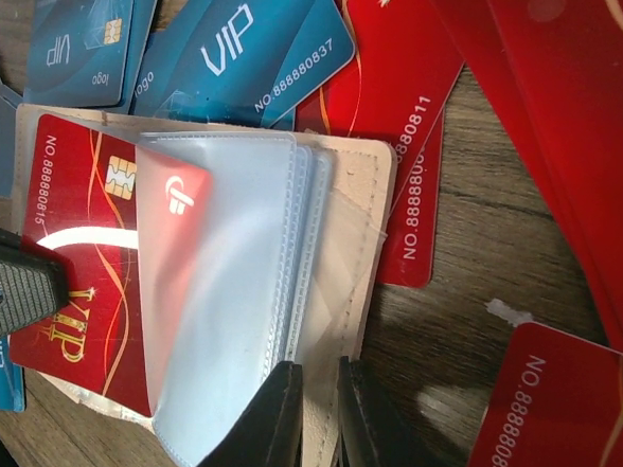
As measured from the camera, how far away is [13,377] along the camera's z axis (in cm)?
20.3

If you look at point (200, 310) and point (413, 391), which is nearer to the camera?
point (413, 391)

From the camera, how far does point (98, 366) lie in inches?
5.15

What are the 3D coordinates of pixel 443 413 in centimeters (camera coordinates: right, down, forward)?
(2.7, 3.7, 8.5)

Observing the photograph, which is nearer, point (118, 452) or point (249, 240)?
point (249, 240)

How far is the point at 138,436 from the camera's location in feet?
0.48

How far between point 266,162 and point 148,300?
0.06m

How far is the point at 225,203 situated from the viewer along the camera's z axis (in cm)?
10.3

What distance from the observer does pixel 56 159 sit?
0.12m

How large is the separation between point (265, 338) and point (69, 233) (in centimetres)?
7.2

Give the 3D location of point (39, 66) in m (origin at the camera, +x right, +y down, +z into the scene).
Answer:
(-0.122, -0.075, 0.185)

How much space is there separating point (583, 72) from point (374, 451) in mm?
70

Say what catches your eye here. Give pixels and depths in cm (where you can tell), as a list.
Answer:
- clear sleeves [230,258]
- card holder [353,248]: 9.2 cm

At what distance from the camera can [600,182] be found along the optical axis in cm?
6.8

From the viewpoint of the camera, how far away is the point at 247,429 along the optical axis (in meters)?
0.06

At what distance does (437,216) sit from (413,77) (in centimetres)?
3.0

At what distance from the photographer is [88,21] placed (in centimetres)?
16.1

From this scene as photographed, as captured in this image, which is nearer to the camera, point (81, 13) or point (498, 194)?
point (498, 194)
